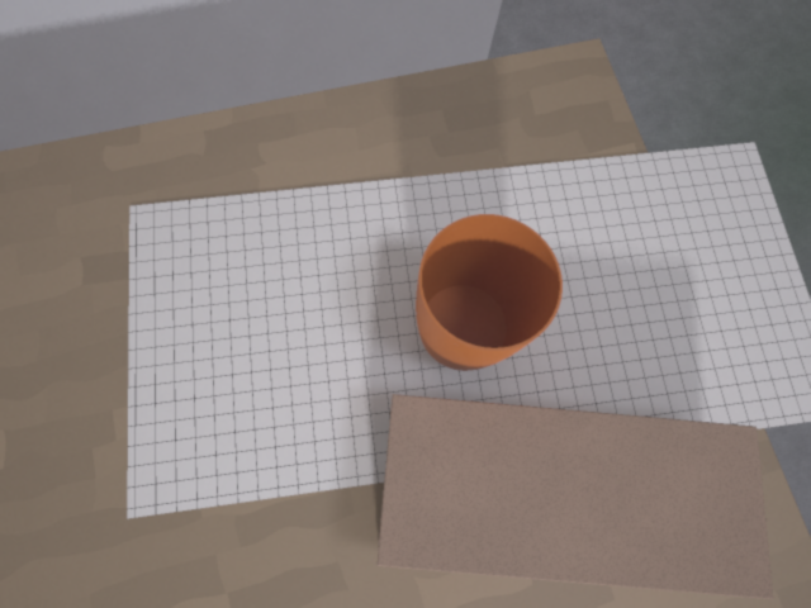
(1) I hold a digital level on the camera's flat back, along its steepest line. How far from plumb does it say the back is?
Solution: about 74°
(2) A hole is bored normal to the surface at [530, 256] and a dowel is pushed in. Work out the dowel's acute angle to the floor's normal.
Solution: about 89°
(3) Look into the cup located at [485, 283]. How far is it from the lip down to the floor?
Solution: about 4.9 inches
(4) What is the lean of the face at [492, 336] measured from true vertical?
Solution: about 90°
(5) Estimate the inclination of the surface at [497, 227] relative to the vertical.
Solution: about 0°
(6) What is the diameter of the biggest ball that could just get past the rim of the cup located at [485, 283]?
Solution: about 3.5 inches
